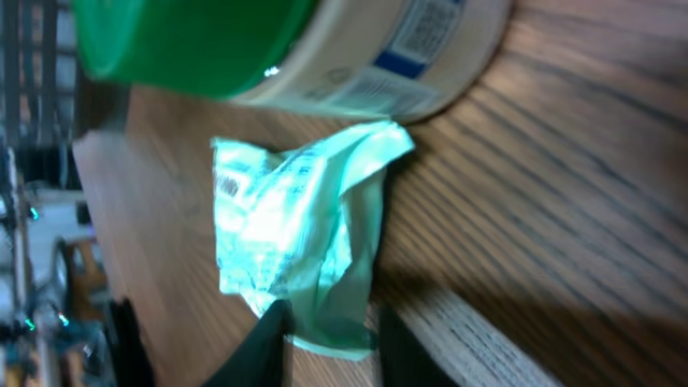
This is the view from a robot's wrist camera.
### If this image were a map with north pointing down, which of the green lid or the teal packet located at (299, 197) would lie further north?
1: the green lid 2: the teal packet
2

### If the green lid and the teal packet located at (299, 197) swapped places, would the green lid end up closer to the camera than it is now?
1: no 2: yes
1

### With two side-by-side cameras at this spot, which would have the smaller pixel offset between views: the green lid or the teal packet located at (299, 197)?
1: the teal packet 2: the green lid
1

